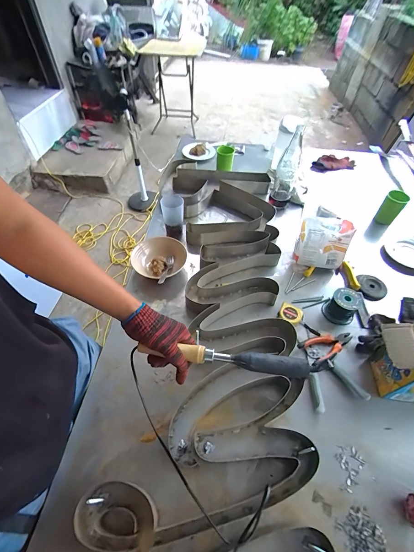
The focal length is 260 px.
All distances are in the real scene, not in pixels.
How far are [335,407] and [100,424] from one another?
0.512 metres

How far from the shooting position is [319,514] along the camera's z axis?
0.475 metres

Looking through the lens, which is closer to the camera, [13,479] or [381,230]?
[13,479]

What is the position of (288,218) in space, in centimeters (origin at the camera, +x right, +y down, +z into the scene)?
(32.5, -23.1, 106.5)

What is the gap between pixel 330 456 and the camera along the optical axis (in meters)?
0.533

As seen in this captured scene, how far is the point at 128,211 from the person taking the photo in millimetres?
2204

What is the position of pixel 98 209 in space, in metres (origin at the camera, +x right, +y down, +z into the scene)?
(-0.925, -0.565, 2.232)

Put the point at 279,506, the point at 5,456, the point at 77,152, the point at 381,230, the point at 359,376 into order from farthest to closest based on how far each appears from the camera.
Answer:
the point at 77,152, the point at 381,230, the point at 359,376, the point at 279,506, the point at 5,456

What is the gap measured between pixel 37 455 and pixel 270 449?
1.373ft

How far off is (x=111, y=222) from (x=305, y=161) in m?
1.509

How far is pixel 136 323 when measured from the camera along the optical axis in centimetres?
44.3

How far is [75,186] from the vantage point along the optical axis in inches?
88.12

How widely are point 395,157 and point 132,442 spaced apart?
159.0 cm

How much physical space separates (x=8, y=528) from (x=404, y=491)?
0.692 metres

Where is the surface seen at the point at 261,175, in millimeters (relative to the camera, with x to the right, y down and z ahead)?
(223, -416, 1094)

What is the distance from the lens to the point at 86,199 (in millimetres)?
2239

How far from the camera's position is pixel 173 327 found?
18.17 inches

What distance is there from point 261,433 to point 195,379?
0.587 ft

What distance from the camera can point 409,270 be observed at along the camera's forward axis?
0.861 meters

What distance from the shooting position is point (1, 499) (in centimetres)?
33.5

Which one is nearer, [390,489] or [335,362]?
[390,489]

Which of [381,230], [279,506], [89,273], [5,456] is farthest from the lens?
[381,230]

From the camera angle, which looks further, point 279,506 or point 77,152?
point 77,152
